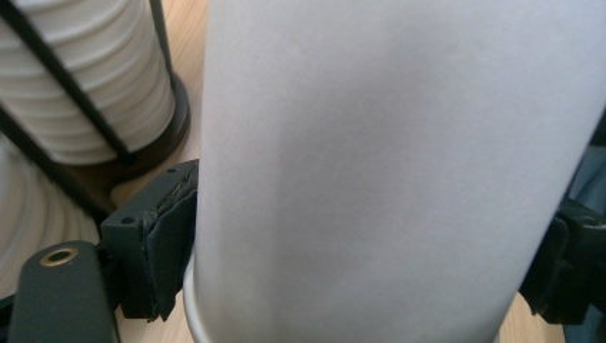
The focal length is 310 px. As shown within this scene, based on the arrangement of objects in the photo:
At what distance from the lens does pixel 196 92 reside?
234 mm

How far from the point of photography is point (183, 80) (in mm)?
237

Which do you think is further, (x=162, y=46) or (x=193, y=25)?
(x=193, y=25)

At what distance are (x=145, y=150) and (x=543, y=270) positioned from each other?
0.197 metres

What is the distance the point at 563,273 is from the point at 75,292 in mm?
91

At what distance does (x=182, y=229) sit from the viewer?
7.2 cm

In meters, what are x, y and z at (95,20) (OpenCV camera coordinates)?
(-0.081, -0.059, 0.119)

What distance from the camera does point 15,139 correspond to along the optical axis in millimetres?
105

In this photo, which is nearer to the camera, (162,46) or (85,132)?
(85,132)

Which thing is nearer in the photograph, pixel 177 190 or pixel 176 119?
pixel 177 190

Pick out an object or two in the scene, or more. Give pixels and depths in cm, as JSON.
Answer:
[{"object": "cup wall", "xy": [385, 165], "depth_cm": 4.7}]

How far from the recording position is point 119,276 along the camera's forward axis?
0.199ft

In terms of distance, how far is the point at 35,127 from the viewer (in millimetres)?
150

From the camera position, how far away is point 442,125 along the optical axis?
0.044m

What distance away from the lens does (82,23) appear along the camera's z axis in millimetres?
116

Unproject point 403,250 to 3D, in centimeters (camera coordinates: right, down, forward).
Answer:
(1.7, 1.3, 5.1)

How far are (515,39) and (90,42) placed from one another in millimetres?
144
